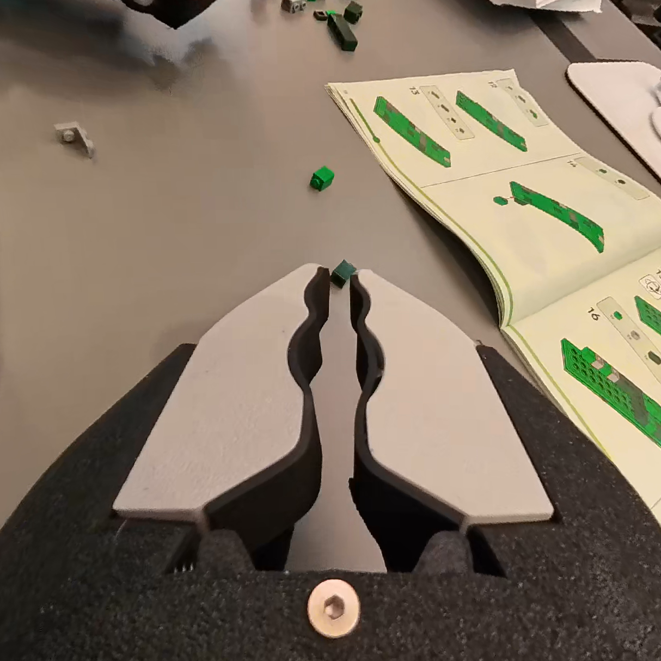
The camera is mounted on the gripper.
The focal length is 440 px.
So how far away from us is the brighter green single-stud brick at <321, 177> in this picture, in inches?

9.0

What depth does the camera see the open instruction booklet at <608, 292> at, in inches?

10.3

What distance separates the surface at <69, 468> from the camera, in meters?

0.071

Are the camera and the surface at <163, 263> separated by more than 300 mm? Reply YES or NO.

NO.

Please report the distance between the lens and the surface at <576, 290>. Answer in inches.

10.0

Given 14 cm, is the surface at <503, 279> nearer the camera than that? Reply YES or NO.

NO.

